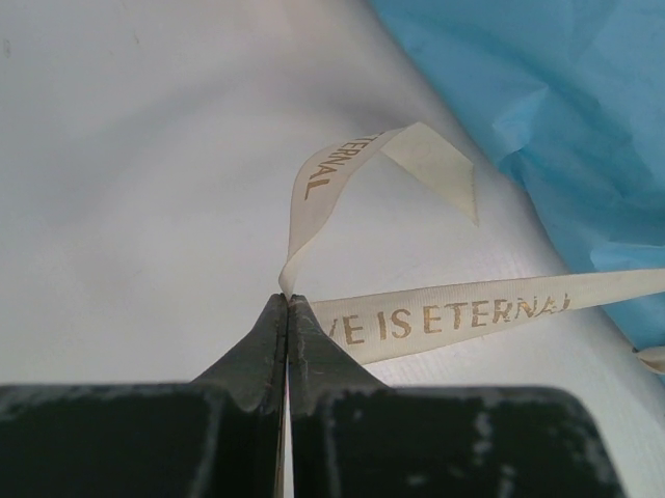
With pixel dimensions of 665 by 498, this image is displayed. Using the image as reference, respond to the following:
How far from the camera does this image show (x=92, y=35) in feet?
0.686

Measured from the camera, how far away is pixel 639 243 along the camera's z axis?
229 mm

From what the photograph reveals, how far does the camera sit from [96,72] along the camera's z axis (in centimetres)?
21.2

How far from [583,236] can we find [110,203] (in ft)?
0.809

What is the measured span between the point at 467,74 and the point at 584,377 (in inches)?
8.09

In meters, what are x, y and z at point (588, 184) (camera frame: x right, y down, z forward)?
(0.123, -0.032, 0.228)

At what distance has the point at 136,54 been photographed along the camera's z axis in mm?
214

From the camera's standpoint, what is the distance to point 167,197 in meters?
0.229

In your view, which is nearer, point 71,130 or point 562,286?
point 562,286

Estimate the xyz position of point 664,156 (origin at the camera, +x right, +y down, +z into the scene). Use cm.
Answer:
(14.0, -4.0, 20.2)

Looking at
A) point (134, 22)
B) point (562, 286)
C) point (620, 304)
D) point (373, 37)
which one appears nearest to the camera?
point (562, 286)

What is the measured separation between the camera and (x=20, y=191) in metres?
0.215

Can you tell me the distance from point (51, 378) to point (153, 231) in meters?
0.102

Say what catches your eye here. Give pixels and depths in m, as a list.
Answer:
- ribbon [452, 309]: 0.159 m
- paper [599, 114]: 0.198 m

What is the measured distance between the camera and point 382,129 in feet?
0.799

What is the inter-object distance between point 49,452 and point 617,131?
0.231 meters

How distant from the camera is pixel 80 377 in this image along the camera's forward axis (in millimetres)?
237
